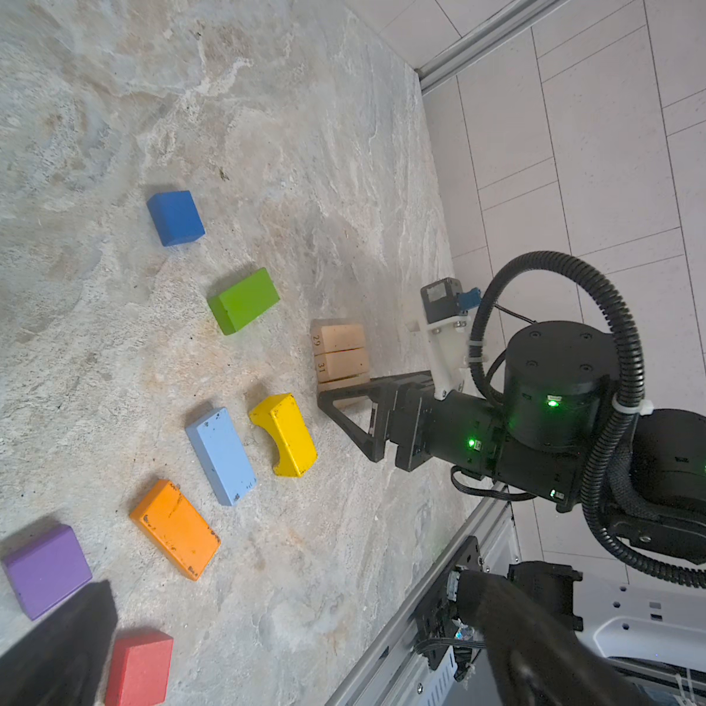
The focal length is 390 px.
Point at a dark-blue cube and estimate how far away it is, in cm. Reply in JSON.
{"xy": [174, 214], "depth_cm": 27.5}
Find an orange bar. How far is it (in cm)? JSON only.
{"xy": [166, 516], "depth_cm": 24.5}
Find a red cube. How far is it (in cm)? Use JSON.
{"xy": [143, 650], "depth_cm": 22.4}
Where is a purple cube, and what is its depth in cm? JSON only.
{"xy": [49, 572], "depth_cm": 19.3}
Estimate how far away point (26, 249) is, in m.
0.22
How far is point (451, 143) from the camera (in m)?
0.76
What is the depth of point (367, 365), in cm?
43.5
